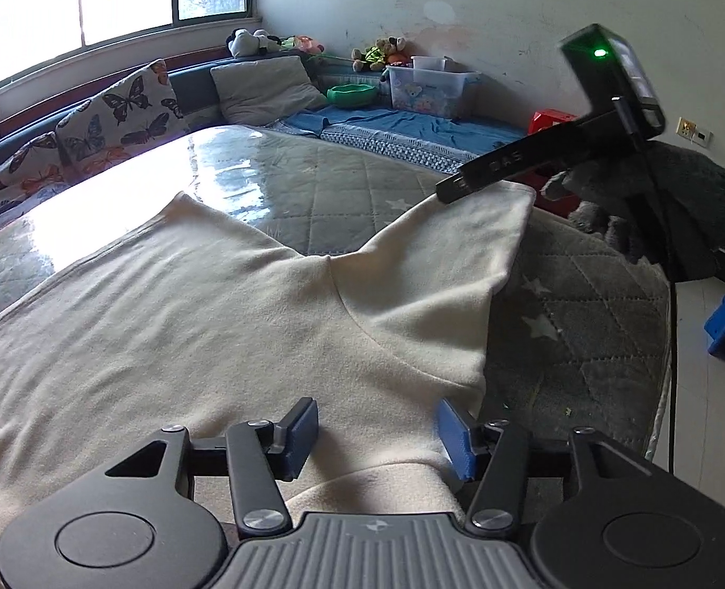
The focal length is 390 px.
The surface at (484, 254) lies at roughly 10.2 inches from the camera.
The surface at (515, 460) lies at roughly 3.2 inches from the camera.
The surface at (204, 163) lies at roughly 17.7 inches from the camera.
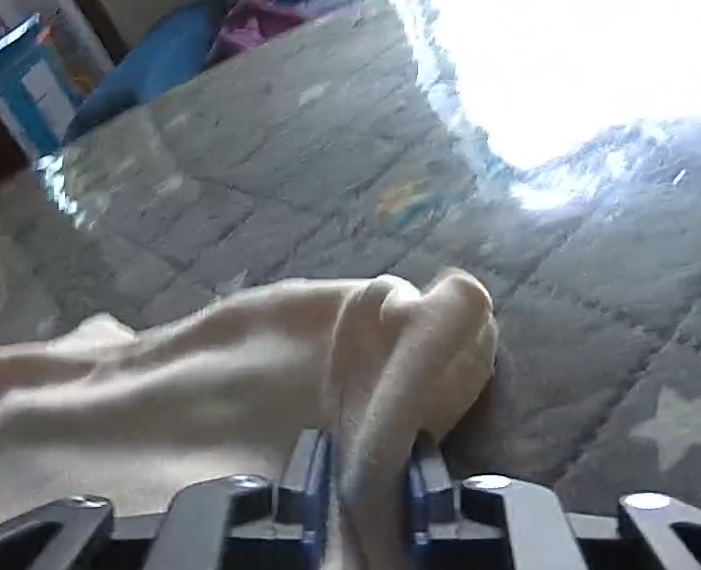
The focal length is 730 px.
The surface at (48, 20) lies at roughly 153.9 inches from the camera.
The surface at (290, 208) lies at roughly 12.1 inches from the camera.
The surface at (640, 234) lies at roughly 7.7 inches from the camera.
